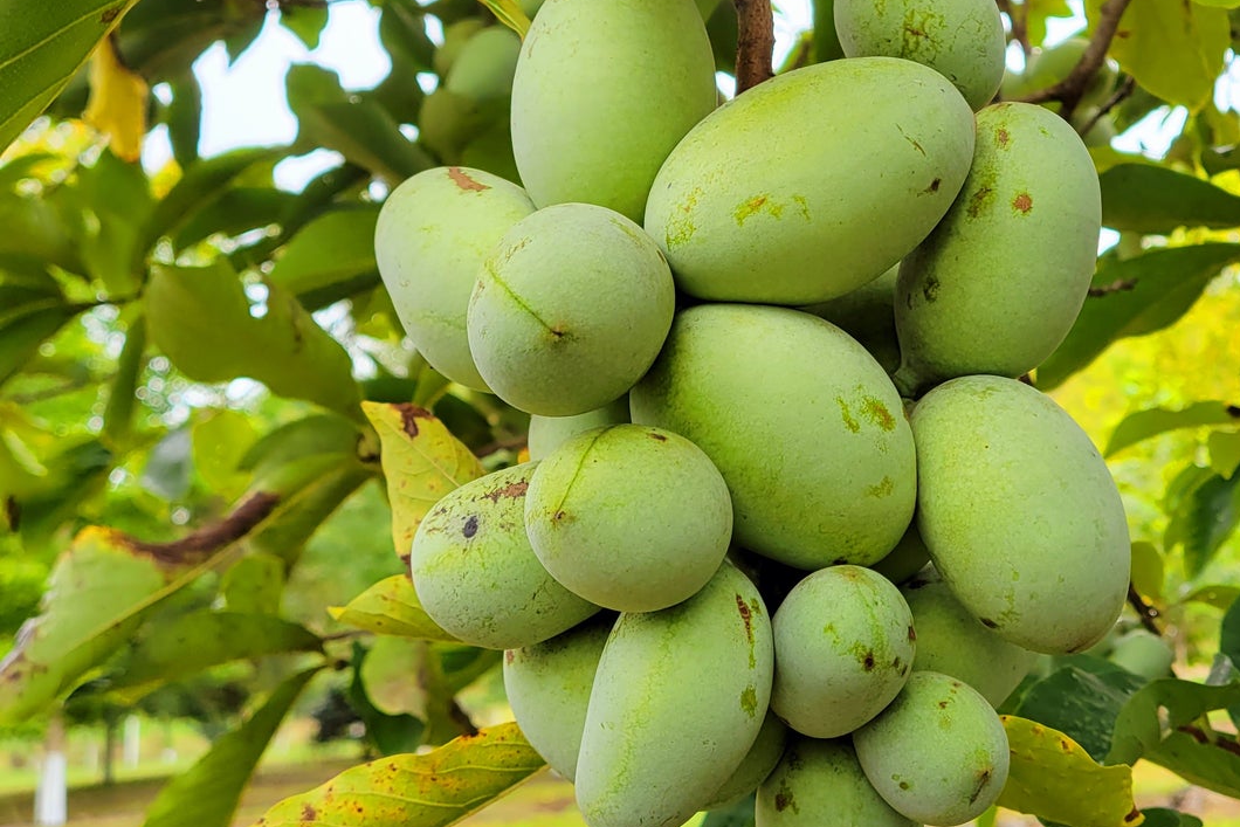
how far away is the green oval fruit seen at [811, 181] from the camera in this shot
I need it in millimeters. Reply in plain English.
Measured from the camera, the green oval fruit seen at [811, 181] is 552 millimeters away.

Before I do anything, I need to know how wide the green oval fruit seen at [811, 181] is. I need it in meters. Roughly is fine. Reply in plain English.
To fit around the green oval fruit seen at [811, 181], the fingers should spread 0.06 meters.

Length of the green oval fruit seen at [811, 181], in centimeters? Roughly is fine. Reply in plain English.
Physically, the green oval fruit seen at [811, 181] is about 9 centimeters in length.

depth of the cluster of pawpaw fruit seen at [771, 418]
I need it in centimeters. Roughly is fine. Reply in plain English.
The distance from the camera to the cluster of pawpaw fruit seen at [771, 418] is 55 centimeters.

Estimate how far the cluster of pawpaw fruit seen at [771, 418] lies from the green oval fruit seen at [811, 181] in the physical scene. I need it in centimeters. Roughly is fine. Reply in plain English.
The cluster of pawpaw fruit seen at [771, 418] lies at a distance from the green oval fruit seen at [811, 181] of about 6 centimeters.

